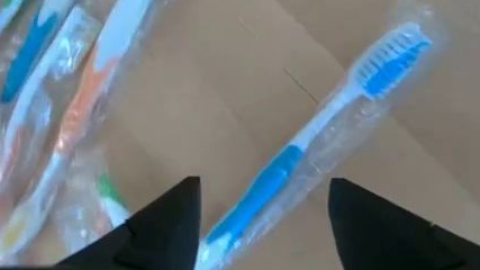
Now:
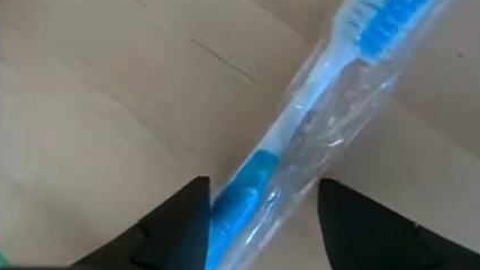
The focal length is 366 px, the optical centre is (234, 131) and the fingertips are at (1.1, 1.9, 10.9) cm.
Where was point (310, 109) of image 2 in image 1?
[327, 122]
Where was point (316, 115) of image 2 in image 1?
[333, 127]
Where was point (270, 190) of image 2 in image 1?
[296, 173]
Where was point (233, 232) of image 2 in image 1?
[267, 197]
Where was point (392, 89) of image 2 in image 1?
[385, 117]
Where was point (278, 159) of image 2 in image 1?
[303, 153]
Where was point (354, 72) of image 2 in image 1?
[360, 102]
